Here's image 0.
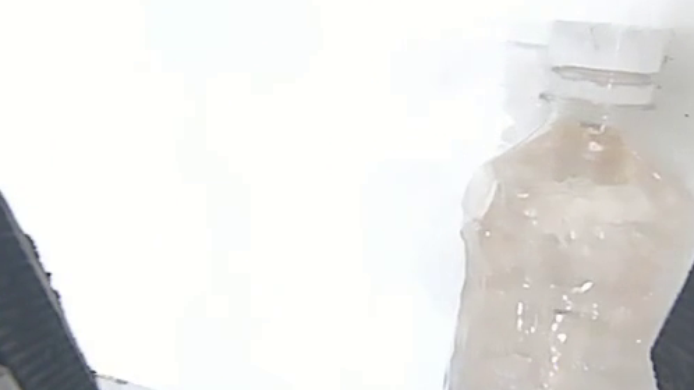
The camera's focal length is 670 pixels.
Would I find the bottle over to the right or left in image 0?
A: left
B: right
B: right
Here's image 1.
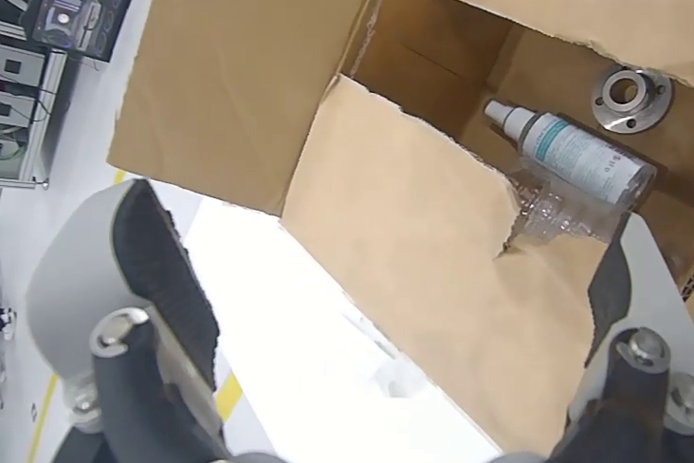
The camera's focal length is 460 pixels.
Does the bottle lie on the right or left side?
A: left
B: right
B: right
